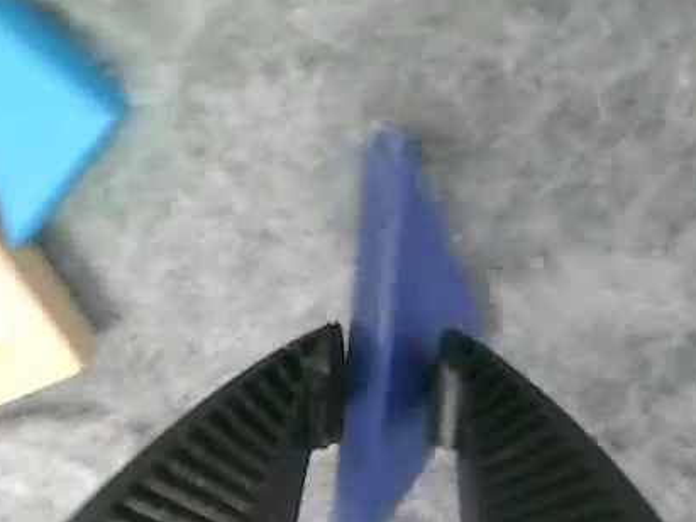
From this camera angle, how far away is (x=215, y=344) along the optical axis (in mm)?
149

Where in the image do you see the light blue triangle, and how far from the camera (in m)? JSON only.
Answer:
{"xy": [14, 83], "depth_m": 0.118}

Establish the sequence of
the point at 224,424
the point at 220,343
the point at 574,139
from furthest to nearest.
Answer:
the point at 220,343 → the point at 574,139 → the point at 224,424

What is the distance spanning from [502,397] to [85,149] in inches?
2.91

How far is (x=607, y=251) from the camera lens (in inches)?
5.17

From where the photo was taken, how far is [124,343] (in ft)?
0.50

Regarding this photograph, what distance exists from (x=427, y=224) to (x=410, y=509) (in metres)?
0.07

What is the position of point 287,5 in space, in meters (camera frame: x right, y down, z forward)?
(-0.009, -0.039, 0.117)

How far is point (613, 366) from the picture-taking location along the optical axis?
142 mm

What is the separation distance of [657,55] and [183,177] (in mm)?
80

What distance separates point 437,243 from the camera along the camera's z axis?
0.426 ft

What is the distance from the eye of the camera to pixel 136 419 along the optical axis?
0.16 metres

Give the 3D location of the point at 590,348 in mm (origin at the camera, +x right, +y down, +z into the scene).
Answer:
(45, 16, 141)

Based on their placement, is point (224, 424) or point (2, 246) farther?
point (2, 246)

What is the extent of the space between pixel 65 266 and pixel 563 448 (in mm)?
95

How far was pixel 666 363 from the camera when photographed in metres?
0.14

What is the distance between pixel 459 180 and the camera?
128 millimetres

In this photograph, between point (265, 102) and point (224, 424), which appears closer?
point (224, 424)
